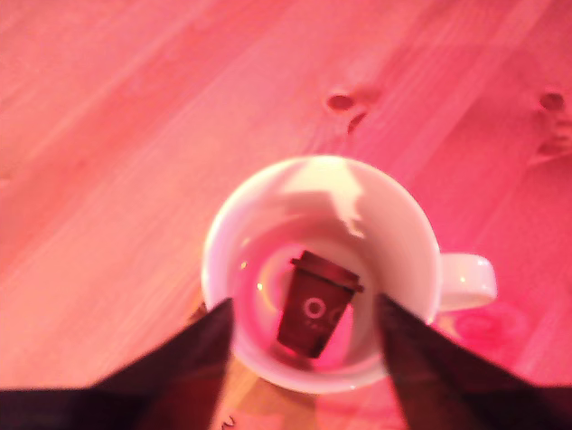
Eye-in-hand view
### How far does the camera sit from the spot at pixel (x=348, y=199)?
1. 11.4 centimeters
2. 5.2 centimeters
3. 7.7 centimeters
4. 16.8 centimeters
4

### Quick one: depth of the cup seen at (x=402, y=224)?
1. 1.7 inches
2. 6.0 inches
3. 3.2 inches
2

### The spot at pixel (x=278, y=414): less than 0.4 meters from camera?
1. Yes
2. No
1

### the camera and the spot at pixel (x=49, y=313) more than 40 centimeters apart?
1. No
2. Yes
1

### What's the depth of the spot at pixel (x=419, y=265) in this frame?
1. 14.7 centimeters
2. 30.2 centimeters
1

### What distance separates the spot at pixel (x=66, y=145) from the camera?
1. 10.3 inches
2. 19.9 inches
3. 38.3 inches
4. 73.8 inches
1

